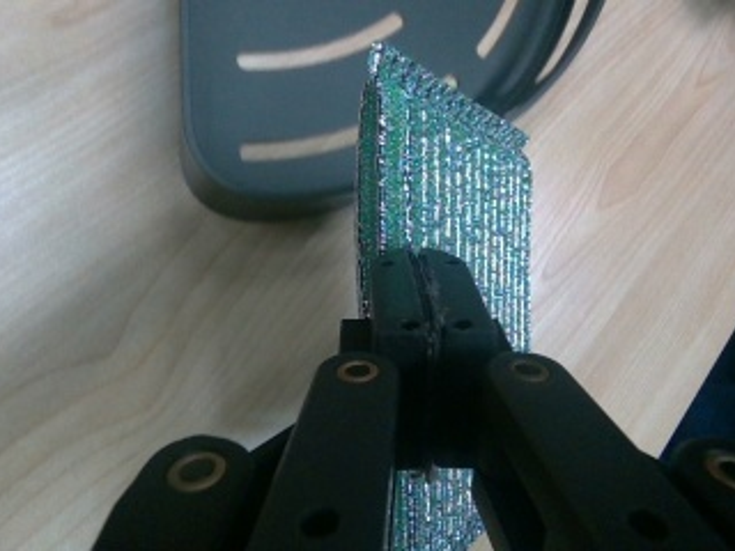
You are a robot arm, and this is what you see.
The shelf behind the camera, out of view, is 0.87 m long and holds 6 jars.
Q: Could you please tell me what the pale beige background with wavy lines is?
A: A wood-grain surface
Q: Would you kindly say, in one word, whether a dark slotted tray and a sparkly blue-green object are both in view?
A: Yes
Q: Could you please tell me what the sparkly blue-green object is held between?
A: The black gripper's jaws
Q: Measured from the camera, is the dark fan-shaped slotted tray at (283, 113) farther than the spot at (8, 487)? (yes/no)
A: yes
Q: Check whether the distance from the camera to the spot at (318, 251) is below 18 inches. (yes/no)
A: yes
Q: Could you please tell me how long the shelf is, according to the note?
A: 0.87 m
